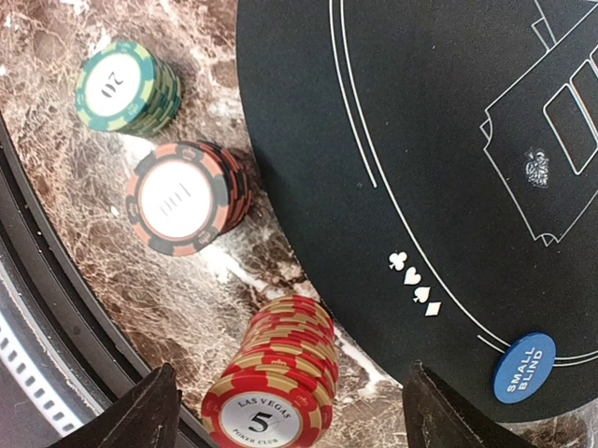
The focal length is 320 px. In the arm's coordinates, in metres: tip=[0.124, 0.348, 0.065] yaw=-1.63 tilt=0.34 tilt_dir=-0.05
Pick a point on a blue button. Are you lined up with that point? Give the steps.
Blue button: at (521, 372)
Spot straight below the gripper: (291, 386)
Gap right in the image ≈ 0.137 m
Gap up in the image ≈ -0.042 m (as if seen from straight overhead; perspective puts the point's pixel above the landing spot)
Image right, in the arm's axes = (cos(yaw), sin(yaw)) = (cos(-1.63), sin(-1.63)) = (-0.059, -0.998)
Image up, in the arm's axes = (-sin(yaw), cos(yaw)) = (0.998, -0.059)
Move = gap right · image right + gap up · image up = 0.137 · (-0.059, -0.998) + (-0.042) · (0.998, -0.059) = (-0.050, -0.134) m
New position = tip + move = (0.124, 0.348) + (-0.050, -0.134) = (0.074, 0.214) m
Length of the move = √((-0.050)² + (-0.134)²) = 0.143 m
Lined up (within 0.02 m)? 0.143 ≥ 0.02, so no
